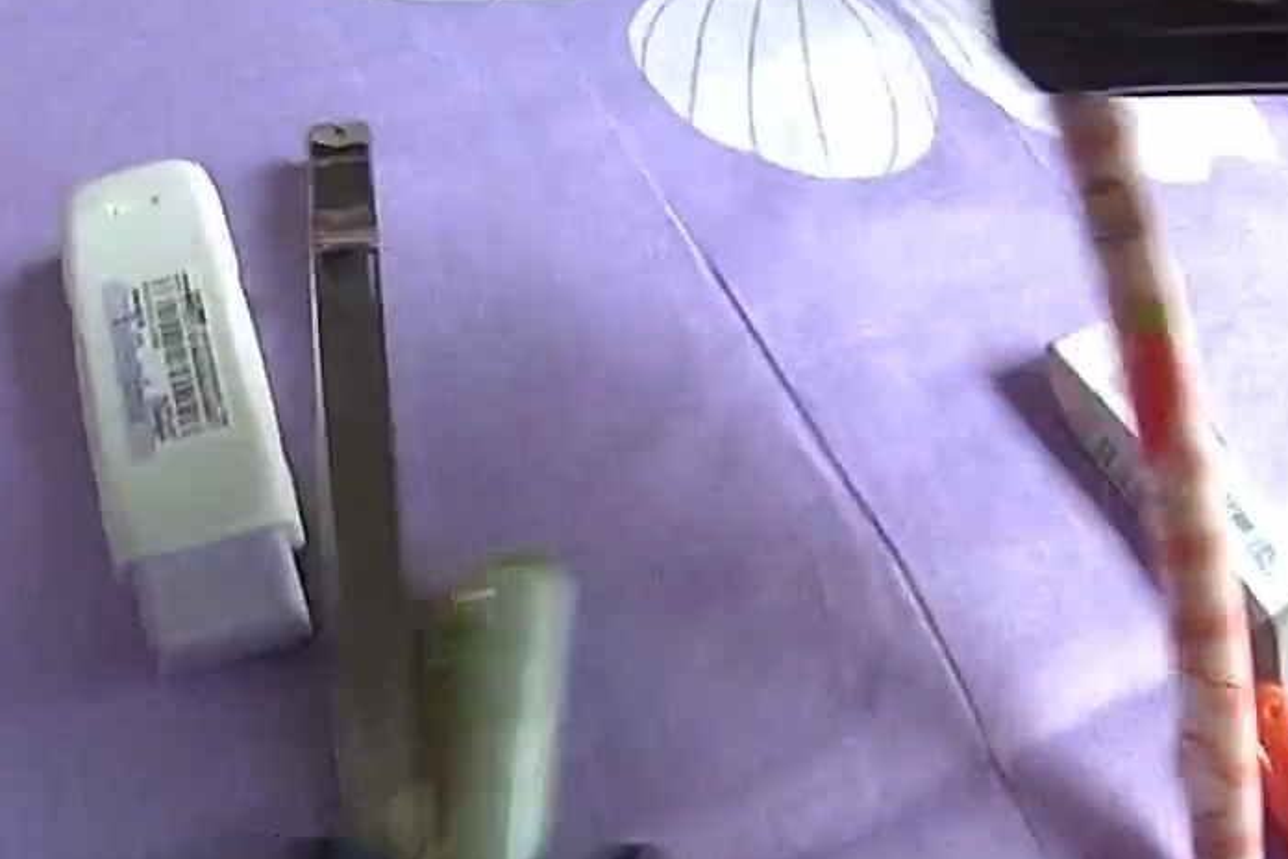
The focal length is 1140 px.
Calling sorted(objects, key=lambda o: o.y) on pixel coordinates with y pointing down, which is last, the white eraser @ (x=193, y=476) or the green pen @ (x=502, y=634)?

the green pen

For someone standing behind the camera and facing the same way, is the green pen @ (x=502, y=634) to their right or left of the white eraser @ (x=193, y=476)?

right

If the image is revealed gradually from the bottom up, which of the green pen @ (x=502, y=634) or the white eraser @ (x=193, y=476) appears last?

the white eraser

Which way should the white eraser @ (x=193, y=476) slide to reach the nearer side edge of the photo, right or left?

left

